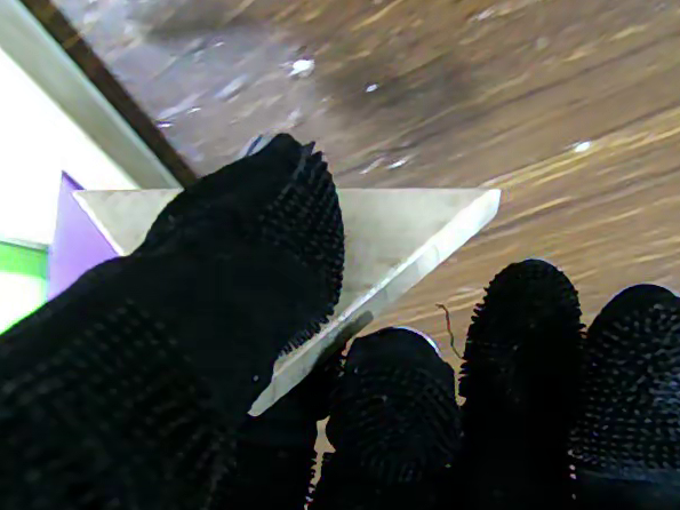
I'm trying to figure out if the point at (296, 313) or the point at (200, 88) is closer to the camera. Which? Of the point at (200, 88) and the point at (296, 313), the one nearer the lens is the point at (296, 313).
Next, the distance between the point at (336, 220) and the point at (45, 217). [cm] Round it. distance from the point at (336, 220) to the point at (45, 217) is roughly 8 centimeters
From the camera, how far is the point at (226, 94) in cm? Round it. The range from the camera to the point at (226, 94) is 12 centimeters.
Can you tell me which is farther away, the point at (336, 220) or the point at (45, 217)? Of the point at (336, 220) and the point at (45, 217), the one sitting further away is the point at (45, 217).
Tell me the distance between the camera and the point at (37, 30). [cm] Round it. The distance between the lens and the point at (37, 30) is 11 centimeters.
